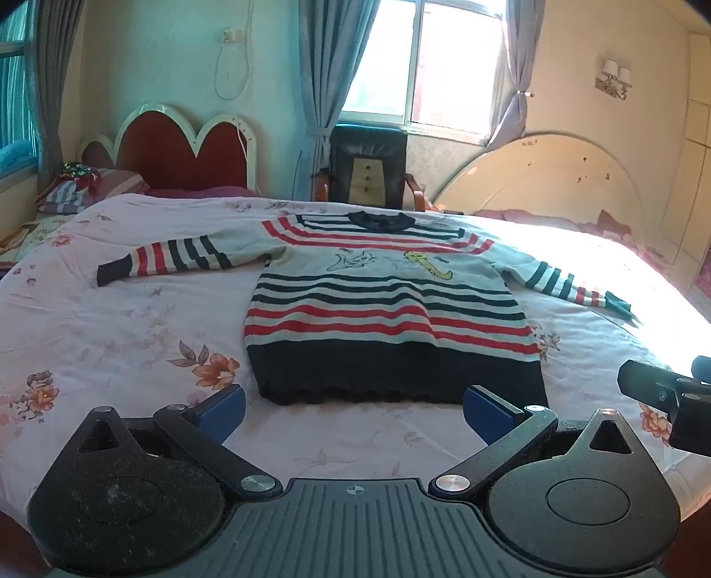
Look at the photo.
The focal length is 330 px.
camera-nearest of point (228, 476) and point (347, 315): Point (228, 476)
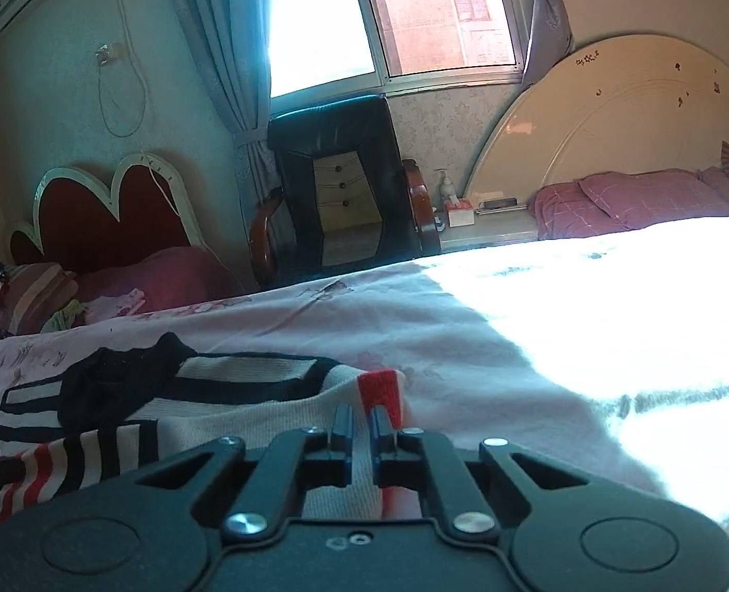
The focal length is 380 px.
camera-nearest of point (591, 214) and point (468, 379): Point (468, 379)
